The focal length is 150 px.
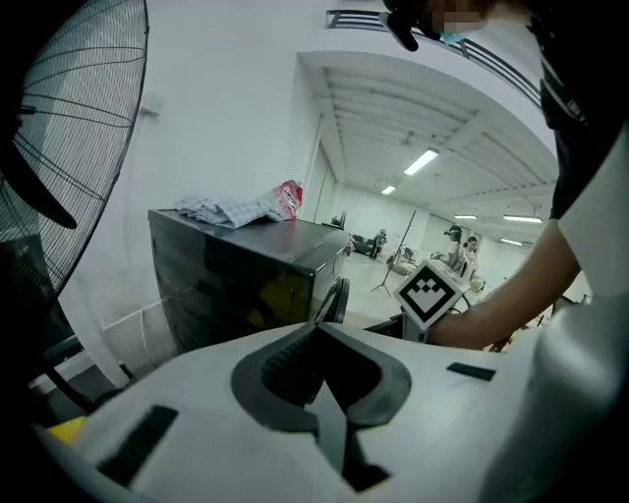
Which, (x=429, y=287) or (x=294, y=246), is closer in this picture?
(x=429, y=287)

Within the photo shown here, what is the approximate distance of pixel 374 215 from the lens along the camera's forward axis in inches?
201.85

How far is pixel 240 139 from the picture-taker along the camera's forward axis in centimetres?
76.9

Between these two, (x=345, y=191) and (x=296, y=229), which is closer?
(x=296, y=229)

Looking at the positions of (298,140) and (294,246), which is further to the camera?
(298,140)

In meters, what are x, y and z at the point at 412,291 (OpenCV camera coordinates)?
(0.128, 0.053, 0.168)

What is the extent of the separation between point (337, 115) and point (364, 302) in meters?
3.257

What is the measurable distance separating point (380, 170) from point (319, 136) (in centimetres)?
267.8

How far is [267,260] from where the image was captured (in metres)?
0.178

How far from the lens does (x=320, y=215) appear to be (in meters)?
4.680

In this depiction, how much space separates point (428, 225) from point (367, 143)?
12.925 ft

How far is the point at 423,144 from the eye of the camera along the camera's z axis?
6.514 ft

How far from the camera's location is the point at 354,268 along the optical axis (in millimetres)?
3814

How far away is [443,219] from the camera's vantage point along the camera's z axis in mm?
4456

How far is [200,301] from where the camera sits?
0.798 feet

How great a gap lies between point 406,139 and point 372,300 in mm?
2654

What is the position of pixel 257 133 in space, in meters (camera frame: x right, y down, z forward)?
(-0.416, -0.867, 0.881)

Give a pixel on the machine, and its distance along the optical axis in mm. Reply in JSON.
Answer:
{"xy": [236, 285], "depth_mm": 203}
